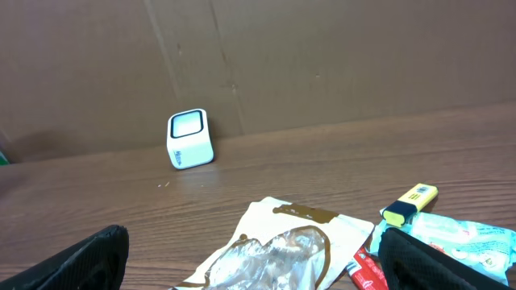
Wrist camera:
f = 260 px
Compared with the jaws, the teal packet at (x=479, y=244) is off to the right.
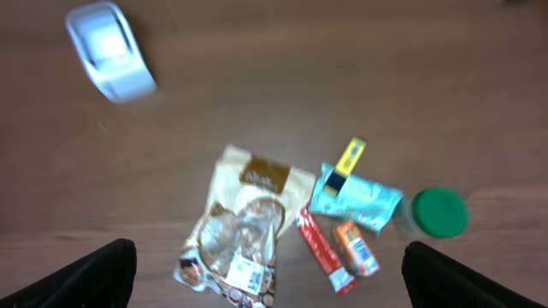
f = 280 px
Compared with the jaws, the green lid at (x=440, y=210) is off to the right.
